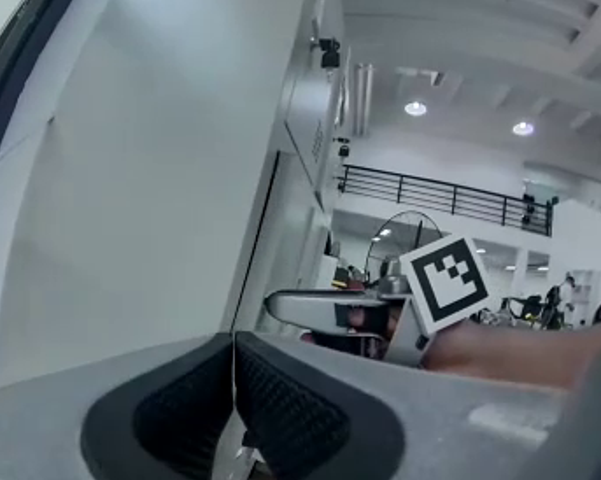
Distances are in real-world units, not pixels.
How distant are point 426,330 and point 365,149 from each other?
6804 millimetres

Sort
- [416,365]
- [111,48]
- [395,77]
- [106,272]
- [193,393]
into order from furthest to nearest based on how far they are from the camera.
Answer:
[395,77], [111,48], [106,272], [416,365], [193,393]

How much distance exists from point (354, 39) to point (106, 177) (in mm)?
1883

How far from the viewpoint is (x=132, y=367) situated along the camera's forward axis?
7.0 cm

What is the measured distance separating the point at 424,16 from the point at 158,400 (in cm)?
218.3

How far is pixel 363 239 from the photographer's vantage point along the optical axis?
6.629m

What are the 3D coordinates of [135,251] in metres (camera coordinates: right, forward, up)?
(-0.169, 0.240, -0.016)

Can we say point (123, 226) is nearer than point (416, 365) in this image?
No

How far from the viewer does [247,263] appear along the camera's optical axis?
24.5 centimetres

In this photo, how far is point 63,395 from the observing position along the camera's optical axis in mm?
48

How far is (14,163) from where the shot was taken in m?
0.314

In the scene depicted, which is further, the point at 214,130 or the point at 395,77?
the point at 395,77

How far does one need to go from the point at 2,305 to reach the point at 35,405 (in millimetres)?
518

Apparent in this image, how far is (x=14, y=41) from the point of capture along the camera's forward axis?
290 millimetres

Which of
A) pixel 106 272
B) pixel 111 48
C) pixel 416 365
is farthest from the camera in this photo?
pixel 111 48

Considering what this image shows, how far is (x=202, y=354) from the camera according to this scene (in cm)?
8.9

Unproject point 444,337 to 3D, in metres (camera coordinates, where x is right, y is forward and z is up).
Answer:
(0.120, 0.213, -0.081)

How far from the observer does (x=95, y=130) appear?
0.271 metres

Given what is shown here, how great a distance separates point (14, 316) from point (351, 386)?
0.520 meters

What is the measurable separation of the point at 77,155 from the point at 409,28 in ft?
6.609

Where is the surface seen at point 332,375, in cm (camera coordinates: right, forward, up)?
(1.1, 8.0, -4.2)

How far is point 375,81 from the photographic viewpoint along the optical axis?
4.947m

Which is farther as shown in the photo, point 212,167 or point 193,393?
point 212,167
